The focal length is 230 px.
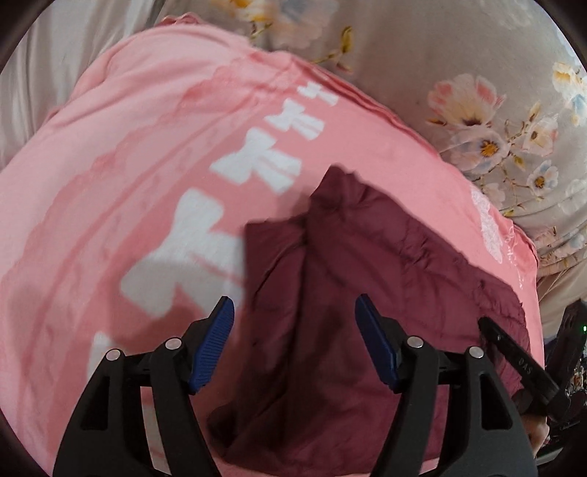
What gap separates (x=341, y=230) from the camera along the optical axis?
0.172 metres

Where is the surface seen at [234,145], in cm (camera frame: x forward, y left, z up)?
(25.0, 7.0, 11.1)

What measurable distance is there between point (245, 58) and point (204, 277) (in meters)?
0.417

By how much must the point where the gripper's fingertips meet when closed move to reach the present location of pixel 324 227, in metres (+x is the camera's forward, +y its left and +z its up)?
(0.044, -0.024, 0.043)

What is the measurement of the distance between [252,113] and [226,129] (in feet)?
0.227

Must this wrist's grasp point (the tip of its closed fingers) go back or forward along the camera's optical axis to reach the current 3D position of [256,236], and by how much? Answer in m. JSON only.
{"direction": "forward", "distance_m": 0.049}

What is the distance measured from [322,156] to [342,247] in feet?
0.649

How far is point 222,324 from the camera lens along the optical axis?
9.5cm

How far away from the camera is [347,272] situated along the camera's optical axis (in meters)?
0.151

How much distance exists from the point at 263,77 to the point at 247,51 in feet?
0.370

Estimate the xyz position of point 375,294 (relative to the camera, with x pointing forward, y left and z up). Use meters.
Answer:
(0.148, -0.057, -0.040)

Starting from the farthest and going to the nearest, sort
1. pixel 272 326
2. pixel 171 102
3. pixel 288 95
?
pixel 288 95 > pixel 171 102 > pixel 272 326

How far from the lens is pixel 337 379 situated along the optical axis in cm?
10.4

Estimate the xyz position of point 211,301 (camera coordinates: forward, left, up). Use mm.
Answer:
(148, 58, -45)

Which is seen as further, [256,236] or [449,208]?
[449,208]

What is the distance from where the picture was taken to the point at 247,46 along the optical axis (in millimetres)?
352

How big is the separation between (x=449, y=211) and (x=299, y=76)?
0.440 metres

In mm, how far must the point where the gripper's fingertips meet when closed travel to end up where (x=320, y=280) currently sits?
24

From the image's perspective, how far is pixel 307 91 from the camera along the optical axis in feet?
1.287

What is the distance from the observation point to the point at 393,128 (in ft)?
1.537

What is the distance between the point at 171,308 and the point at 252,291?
0.198 ft

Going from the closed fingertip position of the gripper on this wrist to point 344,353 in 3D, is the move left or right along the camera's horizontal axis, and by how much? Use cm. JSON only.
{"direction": "right", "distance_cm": 2.9}

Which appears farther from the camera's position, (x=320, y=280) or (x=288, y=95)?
(x=288, y=95)

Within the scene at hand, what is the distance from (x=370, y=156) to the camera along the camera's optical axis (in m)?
0.367

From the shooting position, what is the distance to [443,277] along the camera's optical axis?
0.196m

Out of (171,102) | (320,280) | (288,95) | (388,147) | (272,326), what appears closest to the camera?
(272,326)

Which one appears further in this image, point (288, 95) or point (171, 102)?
point (288, 95)
